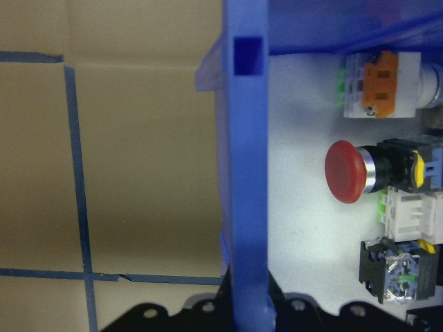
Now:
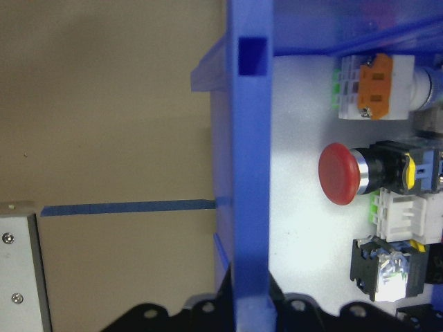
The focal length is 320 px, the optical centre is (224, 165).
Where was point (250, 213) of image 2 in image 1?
moved
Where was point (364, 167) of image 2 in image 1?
moved
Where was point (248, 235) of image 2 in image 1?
moved
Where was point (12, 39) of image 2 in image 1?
out of view
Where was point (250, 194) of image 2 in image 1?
moved
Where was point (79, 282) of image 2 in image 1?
out of view
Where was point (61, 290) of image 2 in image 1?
out of view
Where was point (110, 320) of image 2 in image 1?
on the gripper
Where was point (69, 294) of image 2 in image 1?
out of view
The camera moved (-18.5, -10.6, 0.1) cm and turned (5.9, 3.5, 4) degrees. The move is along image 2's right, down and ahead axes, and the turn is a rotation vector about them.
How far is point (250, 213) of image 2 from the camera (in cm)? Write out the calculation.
Match in image 1: it moved, so can't triangulate
Depth ≈ 9.5 cm
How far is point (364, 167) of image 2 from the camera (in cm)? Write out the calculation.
Match in image 1: it moved, so can't triangulate
Depth ≈ 22.4 cm
